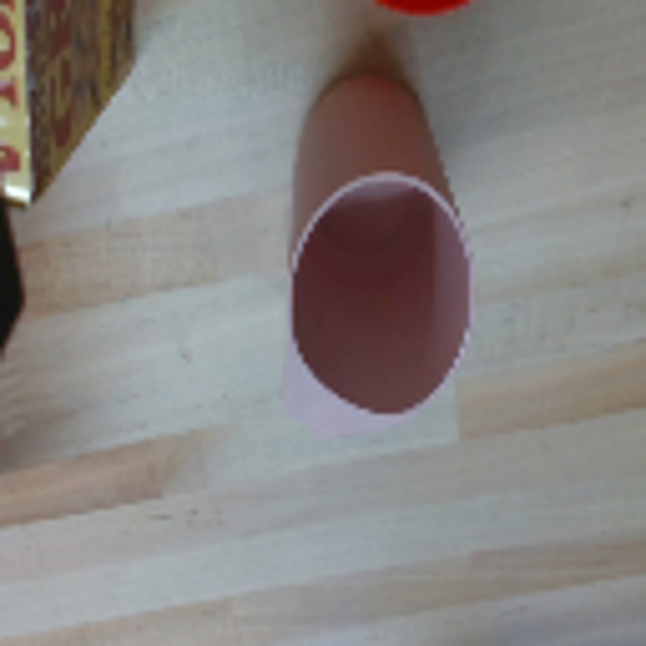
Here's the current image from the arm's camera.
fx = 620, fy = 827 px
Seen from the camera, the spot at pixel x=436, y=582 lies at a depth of 40.2 cm.
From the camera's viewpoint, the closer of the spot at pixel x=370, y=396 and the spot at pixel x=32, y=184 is the spot at pixel x=32, y=184.
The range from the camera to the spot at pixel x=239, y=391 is 34.8 cm.
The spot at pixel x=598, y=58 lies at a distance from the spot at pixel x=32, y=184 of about 24.3 cm.
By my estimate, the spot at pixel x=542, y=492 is 37.6 cm from the camera.
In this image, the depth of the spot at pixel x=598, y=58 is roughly 28.8 cm.
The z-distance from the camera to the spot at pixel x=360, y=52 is 28.6 cm.
